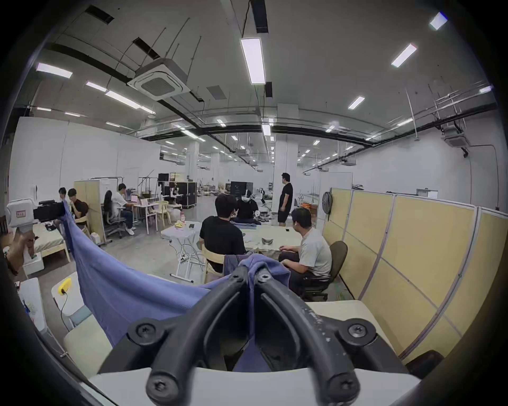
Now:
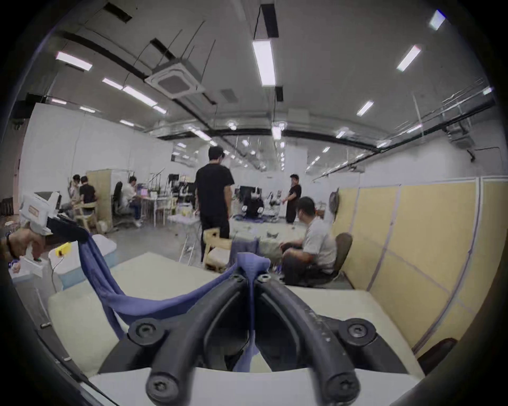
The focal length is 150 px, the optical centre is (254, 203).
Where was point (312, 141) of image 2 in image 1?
[302, 136]
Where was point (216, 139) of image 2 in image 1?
[204, 137]
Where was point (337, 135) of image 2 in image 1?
[327, 130]
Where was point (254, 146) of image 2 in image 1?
[244, 141]
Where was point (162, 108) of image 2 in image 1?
[148, 109]
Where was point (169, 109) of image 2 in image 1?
[155, 110]
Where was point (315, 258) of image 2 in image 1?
[311, 270]
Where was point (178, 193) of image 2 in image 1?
[169, 195]
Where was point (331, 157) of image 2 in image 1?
[321, 150]
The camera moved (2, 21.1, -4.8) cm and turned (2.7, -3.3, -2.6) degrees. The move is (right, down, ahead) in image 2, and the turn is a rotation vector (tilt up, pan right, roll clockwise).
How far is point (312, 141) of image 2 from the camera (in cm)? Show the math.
Same point in image 1: (302, 136)
Lens distortion: too large to triangulate
Estimated depth ≈ 658.4 cm
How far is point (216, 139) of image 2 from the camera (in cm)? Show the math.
Same point in image 1: (204, 137)
Lens distortion: too large to triangulate
Estimated depth ≈ 761.8 cm
